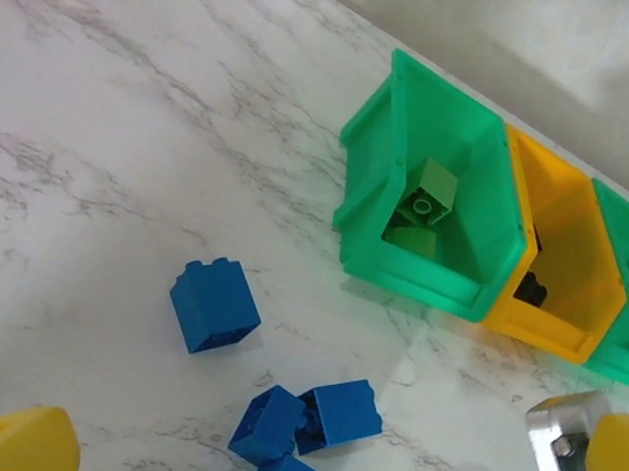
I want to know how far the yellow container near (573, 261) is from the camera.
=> From the lens, the yellow container near (573, 261) is about 46.7cm away.
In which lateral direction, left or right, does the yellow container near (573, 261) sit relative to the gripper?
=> Relative to the gripper, the yellow container near (573, 261) is on the right.
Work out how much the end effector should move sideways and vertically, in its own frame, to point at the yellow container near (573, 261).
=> The sideways and vertical offset from the gripper's axis to the yellow container near (573, 261) is 21.9cm right and 14.4cm down.
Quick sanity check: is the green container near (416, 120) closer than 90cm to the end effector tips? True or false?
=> true
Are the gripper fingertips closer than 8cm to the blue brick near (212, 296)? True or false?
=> false
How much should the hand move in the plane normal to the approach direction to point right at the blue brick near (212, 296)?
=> Aligning the claw with the blue brick near (212, 296) in the gripper's frame takes 6.4cm left and 6.7cm down.
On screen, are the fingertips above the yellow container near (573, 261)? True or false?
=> False.
